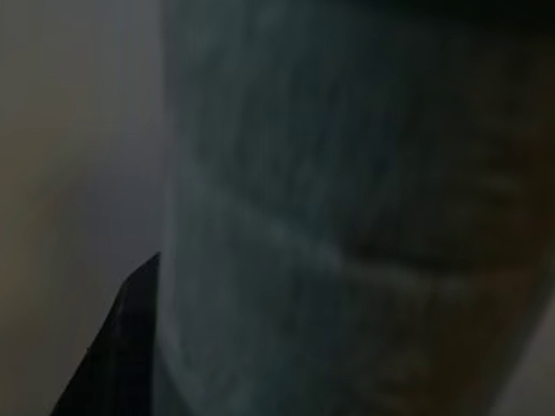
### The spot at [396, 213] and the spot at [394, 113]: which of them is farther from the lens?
the spot at [394, 113]

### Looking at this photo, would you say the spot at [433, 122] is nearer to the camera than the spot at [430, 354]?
no

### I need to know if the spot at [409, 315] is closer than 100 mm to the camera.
yes

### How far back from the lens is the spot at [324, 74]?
104 mm

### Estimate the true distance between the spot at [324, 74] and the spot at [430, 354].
53 mm

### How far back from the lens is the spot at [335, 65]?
104 mm

